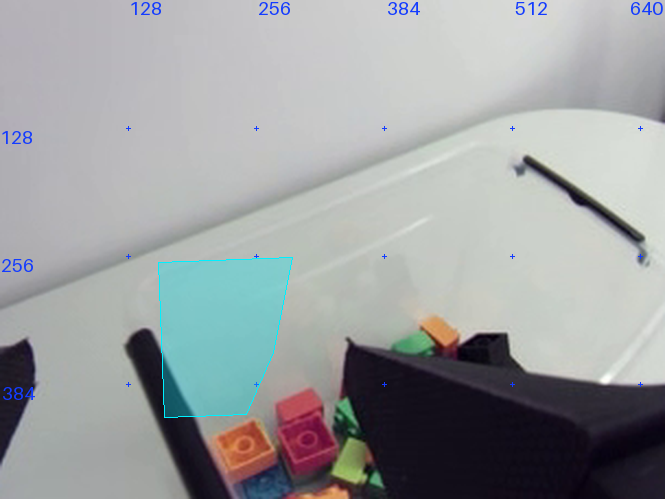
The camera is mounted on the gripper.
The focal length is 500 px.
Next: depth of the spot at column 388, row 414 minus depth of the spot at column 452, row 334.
-31.5 cm
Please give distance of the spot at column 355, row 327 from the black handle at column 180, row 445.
20.2 cm
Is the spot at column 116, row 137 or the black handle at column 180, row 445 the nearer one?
The black handle at column 180, row 445
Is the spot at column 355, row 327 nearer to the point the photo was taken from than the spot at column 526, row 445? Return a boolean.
False
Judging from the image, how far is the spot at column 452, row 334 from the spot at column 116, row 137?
36.0 cm
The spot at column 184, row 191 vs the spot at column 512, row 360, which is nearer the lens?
The spot at column 512, row 360
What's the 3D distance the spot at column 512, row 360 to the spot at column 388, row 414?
32.6 cm
